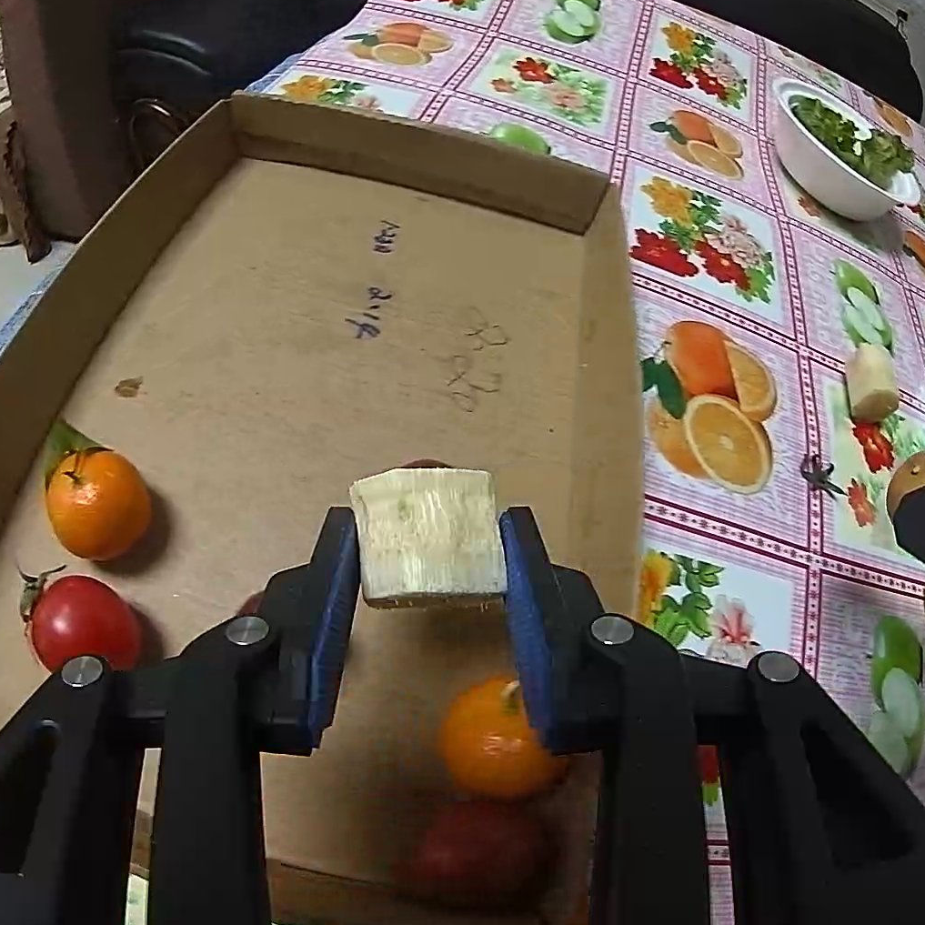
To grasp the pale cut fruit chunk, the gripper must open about 2.9 cm.
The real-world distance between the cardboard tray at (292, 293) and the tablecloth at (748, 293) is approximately 23.7 cm.
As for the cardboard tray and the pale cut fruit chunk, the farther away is the cardboard tray.
